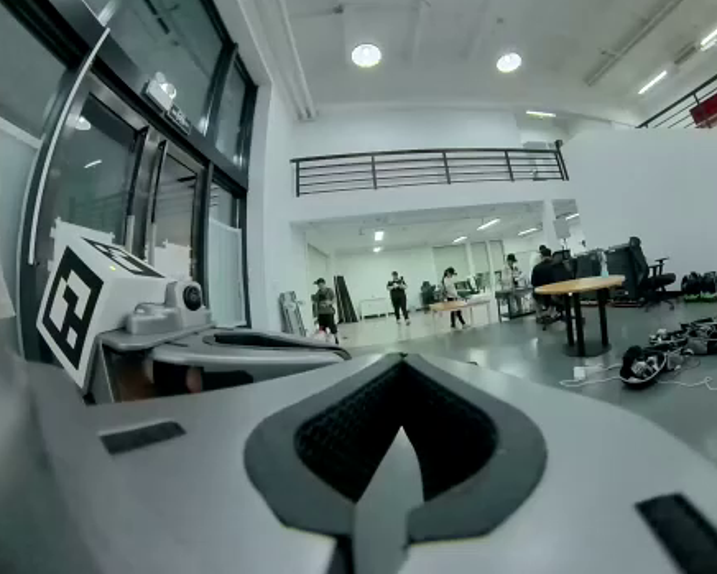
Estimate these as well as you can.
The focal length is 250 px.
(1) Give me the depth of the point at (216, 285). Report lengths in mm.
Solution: Approximately 2856 mm.
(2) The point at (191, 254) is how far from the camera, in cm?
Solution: It's about 237.3 cm away.
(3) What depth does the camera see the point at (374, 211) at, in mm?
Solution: Looks like 4591 mm.
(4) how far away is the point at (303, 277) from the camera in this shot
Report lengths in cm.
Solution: About 537.6 cm from the camera.
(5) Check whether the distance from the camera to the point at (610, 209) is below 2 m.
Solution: no
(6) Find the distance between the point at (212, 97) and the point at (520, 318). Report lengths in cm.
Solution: Looks like 626.3 cm.
